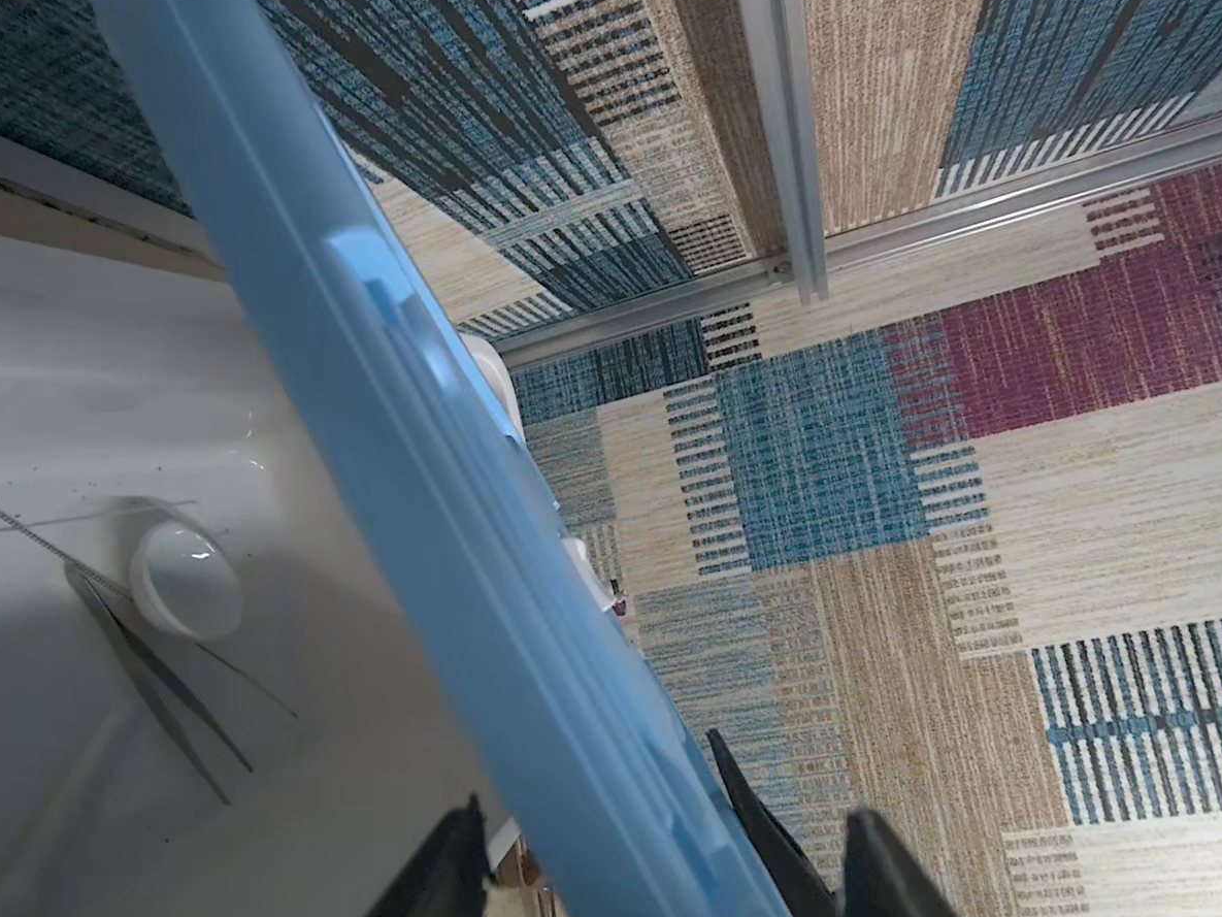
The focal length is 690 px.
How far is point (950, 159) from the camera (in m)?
0.623
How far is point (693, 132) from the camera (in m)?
0.515
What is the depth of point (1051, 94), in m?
0.542
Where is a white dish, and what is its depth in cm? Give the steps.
Pixel: (186, 581)
Edge pixels: (164, 631), (209, 540)
Span in the image = sqrt((209 - 164)^2 + (631 - 540)^2) = 102 px
True span: about 5.4 cm
Distance = focal length * true span / span in the image = 690 * 5.4 / 102 = 36.5 cm
